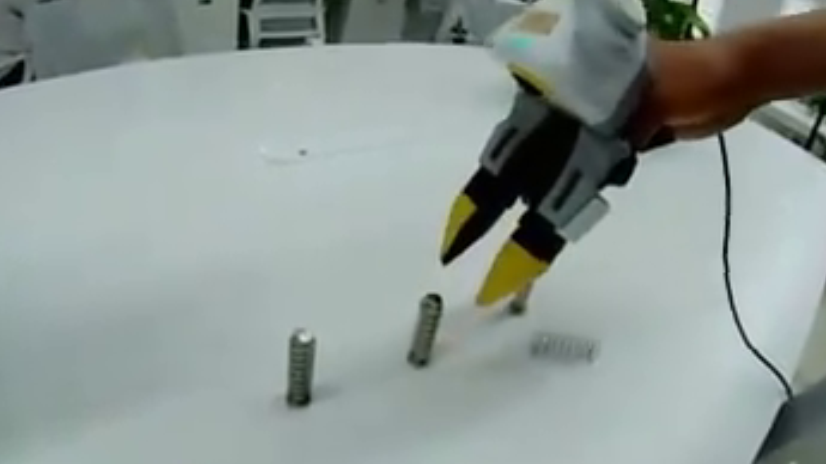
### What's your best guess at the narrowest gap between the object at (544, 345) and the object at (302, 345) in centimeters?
17.8

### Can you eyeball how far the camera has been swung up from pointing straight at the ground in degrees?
59

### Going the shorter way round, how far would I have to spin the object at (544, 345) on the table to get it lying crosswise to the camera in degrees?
3

